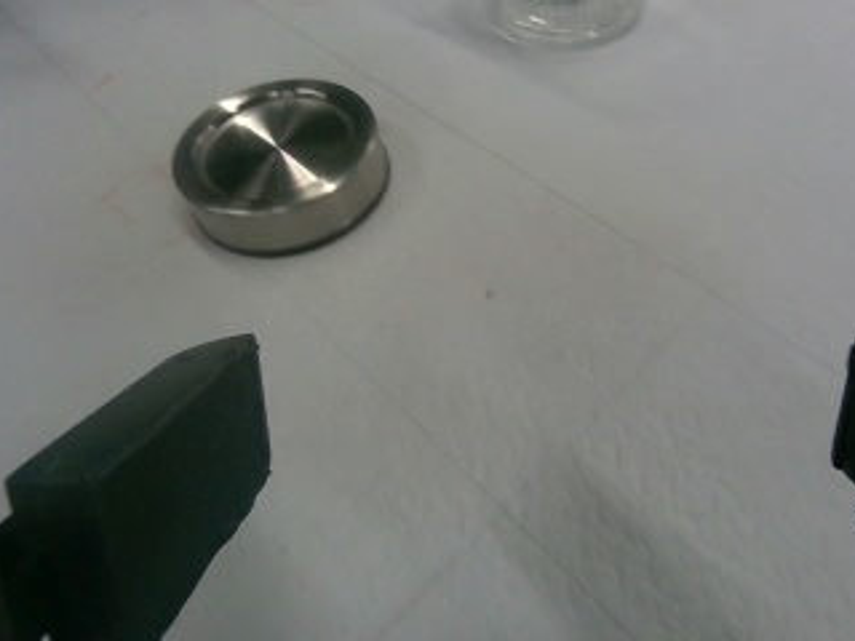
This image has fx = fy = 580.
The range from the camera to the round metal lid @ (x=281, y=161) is 7.9 in.
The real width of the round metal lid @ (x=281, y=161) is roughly 2.6 in.
